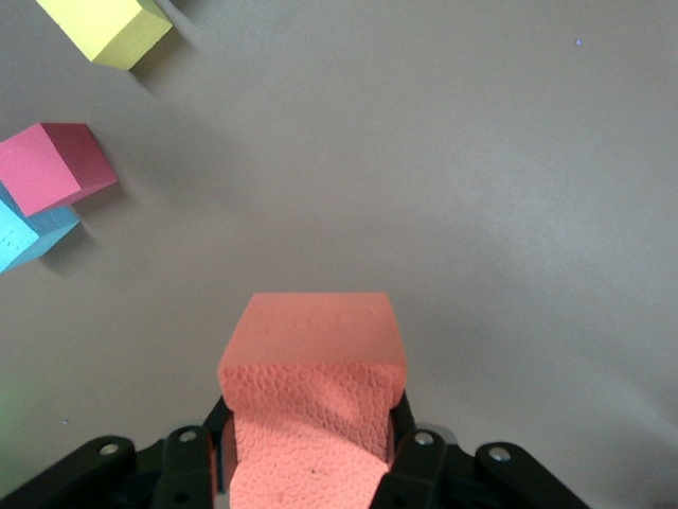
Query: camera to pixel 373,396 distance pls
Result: About 12.9cm.
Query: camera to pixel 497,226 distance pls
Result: About 42.4cm.
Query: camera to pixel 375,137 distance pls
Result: About 39.3cm.
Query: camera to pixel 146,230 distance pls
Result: About 42.2cm.
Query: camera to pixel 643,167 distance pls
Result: About 40.4cm.
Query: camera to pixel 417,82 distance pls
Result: About 37.7cm.
